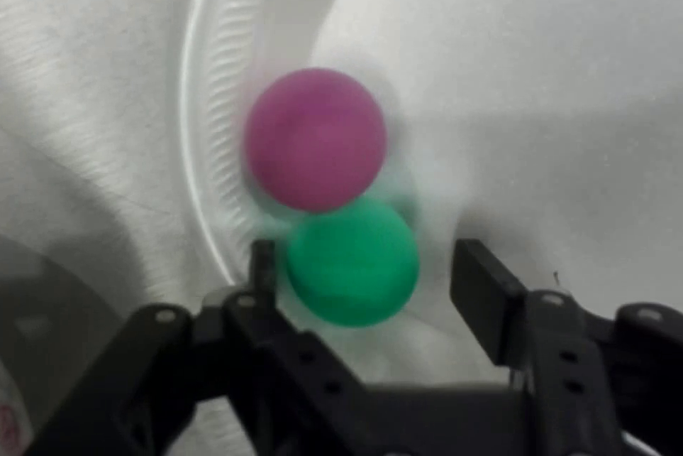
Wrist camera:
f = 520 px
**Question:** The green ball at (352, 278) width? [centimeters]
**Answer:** 4.1 cm

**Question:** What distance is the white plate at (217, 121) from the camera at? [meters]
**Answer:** 0.164 m

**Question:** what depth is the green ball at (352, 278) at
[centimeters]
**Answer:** 15.1 cm

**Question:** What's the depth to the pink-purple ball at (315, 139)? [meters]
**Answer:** 0.138 m

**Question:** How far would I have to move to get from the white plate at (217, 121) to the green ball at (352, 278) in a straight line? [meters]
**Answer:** 0.064 m

